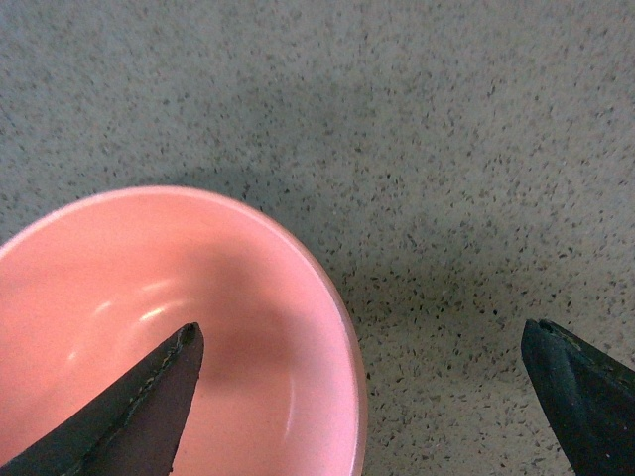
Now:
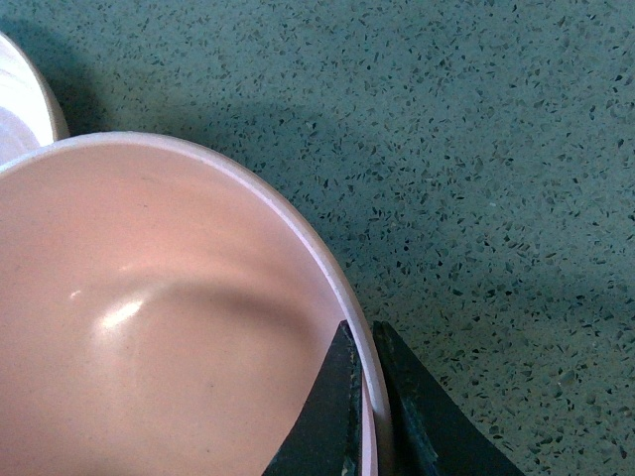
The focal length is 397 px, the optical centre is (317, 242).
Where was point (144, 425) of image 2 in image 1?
out of view
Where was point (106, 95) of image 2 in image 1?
out of view
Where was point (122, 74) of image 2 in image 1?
out of view
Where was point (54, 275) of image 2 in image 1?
out of view
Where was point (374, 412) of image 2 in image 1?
on the gripper
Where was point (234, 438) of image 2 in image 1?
out of view
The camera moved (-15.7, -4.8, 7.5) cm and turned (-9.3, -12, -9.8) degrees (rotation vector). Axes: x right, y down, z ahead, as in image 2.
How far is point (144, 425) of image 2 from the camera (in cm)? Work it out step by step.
Same point in image 1: out of view, so can't triangulate
Depth by eye ≈ 13.2 cm
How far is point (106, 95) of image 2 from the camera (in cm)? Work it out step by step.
Same point in image 1: out of view, so can't triangulate
Depth by eye ≈ 18.3 cm
